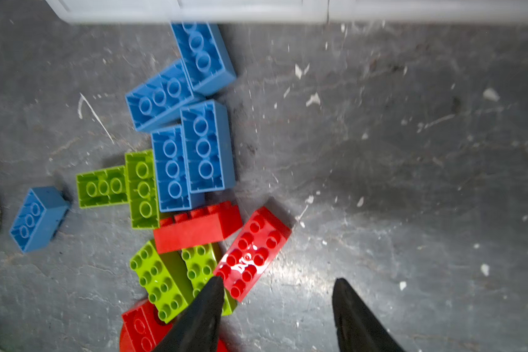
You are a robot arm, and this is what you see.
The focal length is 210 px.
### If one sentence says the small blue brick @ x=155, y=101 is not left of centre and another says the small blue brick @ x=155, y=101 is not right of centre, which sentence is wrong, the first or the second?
the first

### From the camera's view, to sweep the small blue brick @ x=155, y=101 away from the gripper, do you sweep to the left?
yes

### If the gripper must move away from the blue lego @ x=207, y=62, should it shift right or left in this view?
right

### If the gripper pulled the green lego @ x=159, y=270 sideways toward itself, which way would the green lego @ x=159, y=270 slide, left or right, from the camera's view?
right

